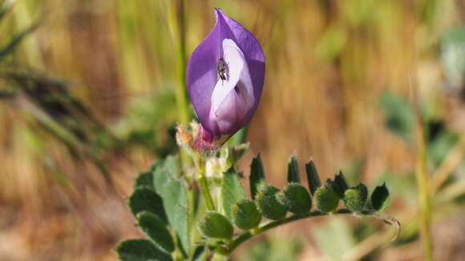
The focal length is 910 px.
1. how far between the green leaflet at (173, 198) and the flower bud at (225, 81)
approx. 3 centimetres
2. What's the distance to the spot at (26, 82) from the camera position?
approx. 20 centimetres
3. The green leaflet at (173, 198) is how far from the camera?
approx. 16 centimetres
4. Estimate how far from the lens the flower bud at (225, 81) is.
approx. 14 centimetres
5. What depth does the camera see the green stem at (300, 217) at?
approx. 15 centimetres
6. Of the spot at (241, 206) and the spot at (48, 86), is the latter farther from the camera?
yes
